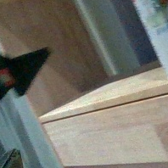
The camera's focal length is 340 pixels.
[request] Please tell me the depth of the books near (160,18) as seen from the camera. (in metres)
[reply] 0.569
[request] What distance is the point at (124,131) from the camera at (metres)?
[reply] 0.693
[request] What depth does the camera see the point at (95,79) at (metres)?
[reply] 1.066
[request] So how much further back is the point at (90,158) than the point at (2,78), then (metres)?
[reply] 0.412
[request] The books near (160,18) from the point at (124,131), distance (metres)?
[reply] 0.248
[request] Estimate depth: the point at (158,84). (in metres)
[reply] 0.589
[request] Less than 0.6 metres between the lens and the point at (53,100)? Answer yes or no.
[reply] No.
[request] How far is the point at (112,53) from where the picture was taken (metres)?
[reply] 1.198
